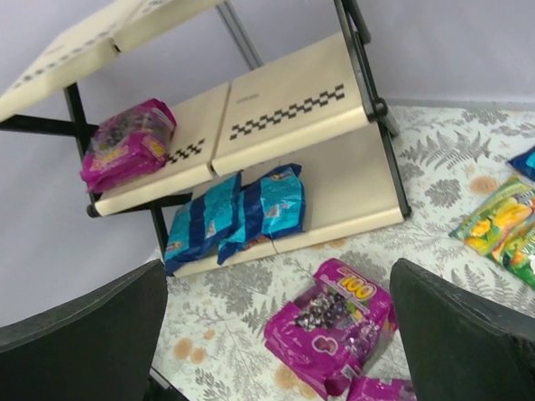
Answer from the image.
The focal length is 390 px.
<question>Relative to the magenta bag at (127, 144), is the camera's pointing error a leftward one?</question>
<answer>No.</answer>
<question>Which side of the magenta bag at (127, 144) do I nudge, left or right, so it ends up closer to the middle of the image?</question>
<answer>Left.</answer>
